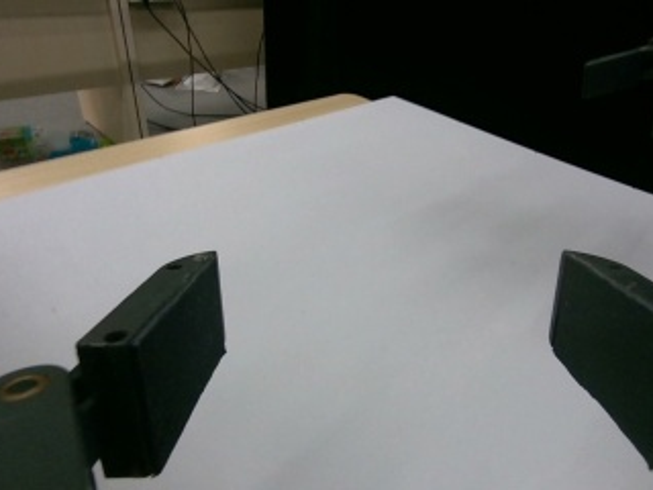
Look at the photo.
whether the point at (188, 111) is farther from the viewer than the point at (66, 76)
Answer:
Yes
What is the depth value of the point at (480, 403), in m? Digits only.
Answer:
0.26
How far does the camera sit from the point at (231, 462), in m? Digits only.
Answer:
0.22
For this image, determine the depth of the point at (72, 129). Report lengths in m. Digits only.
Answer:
2.02
